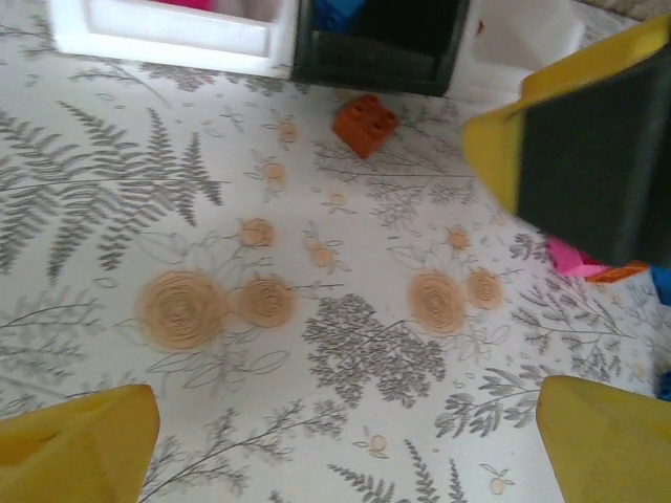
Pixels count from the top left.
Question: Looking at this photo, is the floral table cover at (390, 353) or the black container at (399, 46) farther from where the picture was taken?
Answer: black container

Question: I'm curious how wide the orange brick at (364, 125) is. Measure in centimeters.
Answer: 3.5

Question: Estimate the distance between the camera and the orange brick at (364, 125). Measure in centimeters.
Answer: 26.4

